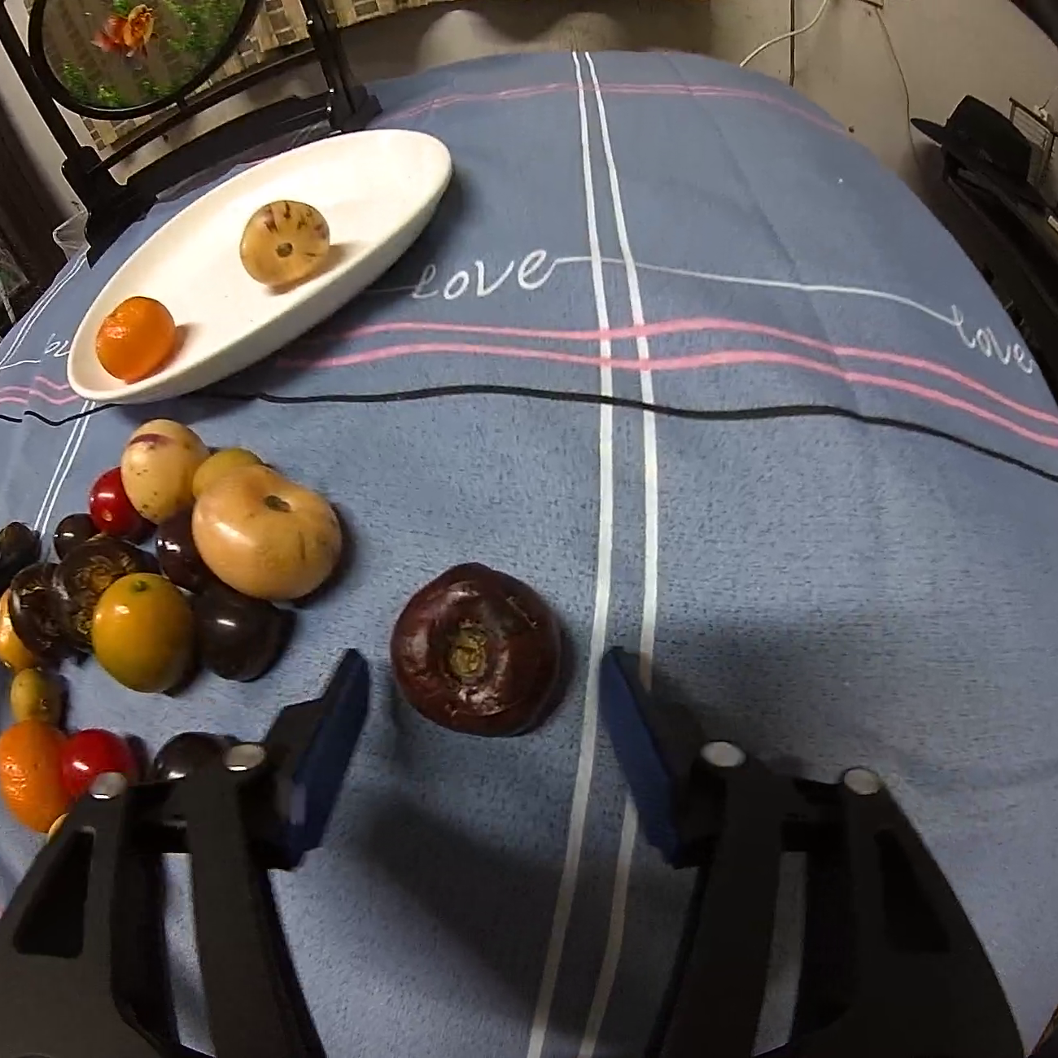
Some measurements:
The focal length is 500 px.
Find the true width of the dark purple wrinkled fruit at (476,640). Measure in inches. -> roughly 1.6 inches
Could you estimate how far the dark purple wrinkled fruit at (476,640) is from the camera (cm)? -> roughly 11.5 centimeters
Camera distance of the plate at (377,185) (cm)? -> roughly 25.2 centimeters
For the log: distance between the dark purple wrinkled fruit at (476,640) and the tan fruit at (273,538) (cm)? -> roughly 6.1 centimeters
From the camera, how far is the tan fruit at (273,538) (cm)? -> roughly 12.7 centimeters
